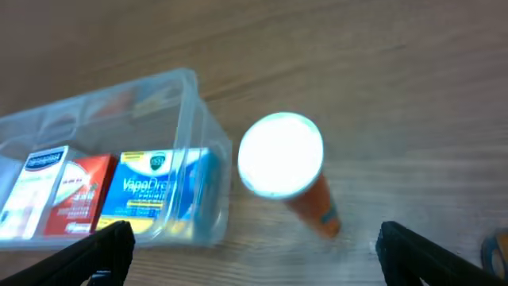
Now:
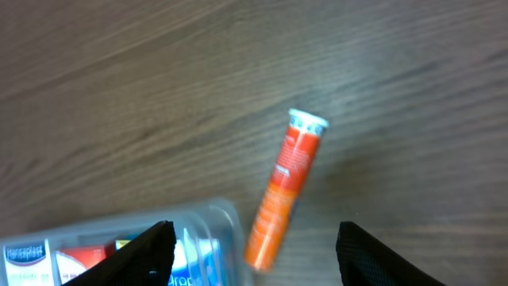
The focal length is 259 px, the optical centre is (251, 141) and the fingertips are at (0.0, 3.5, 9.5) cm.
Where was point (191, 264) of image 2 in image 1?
[173, 170]
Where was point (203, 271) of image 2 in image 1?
[183, 175]
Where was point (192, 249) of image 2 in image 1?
[179, 156]
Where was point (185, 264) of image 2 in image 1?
[168, 169]
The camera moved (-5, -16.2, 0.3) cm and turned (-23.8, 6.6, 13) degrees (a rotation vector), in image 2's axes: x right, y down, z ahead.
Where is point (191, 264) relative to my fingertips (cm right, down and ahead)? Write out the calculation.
Same point in image 1: (173, 170)
Lens distortion: small
With the camera's turn undone = (173, 170) rotated by (23.8, -6.6, -13) degrees = (133, 82)
Shift in y = 82 - 264 = -182 px
Pixels from centre = 82 - 141 = -59 px
Depth = (focal length · move down - pixels from centre · move ahead) / shift = (259 · (-16.2) - (-59) · 0.3) / (-182) = (-4195.8 - (-17.7)) / (-182) = -4178.1 / (-182) = 23.0 cm
Right of the camera = (x - centre x) · depth / focal length = (191 - 251) · 23.0 / 259 = -5.3 cm
Down from the camera = (y - centre y) · depth / focal length = (264 - 141) · 23.0 / 259 = 10.9 cm
From the fingertips = (right, down, depth) - fingertips = (-5.3, 10.9, 23.0) - (0.0, 3.5, 9.5) = (-5.3, 7.4, 13.5) cm
Would closing now pinch that exact spot? no
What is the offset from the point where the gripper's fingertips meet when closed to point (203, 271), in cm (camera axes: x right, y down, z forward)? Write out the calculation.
Same point in image 1: (183, 175)
Lens distortion: small
With the camera's turn undone = (183, 175) rotated by (23.8, -6.6, -13) degrees = (145, 85)
Shift in y = 85 - 271 = -186 px
Pixels from centre = 85 - 141 = -56 px
Depth = (focal length · move down - pixels from centre · move ahead) / shift = (259 · (-16.2) - (-56) · 0.3) / (-186) = (-4195.8 - (-16.8)) / (-186) = -4179 / (-186) = 22.5 cm
Right of the camera = (x - centre x) · depth / focal length = (203 - 251) · 22.5 / 259 = -4.2 cm
Down from the camera = (y - centre y) · depth / focal length = (271 - 141) · 22.5 / 259 = 11.3 cm
From the fingertips = (right, down, depth) - fingertips = (-4.2, 11.3, 22.5) - (0.0, 3.5, 9.5) = (-4.2, 7.8, 13.0) cm
Would closing now pinch that exact spot? no
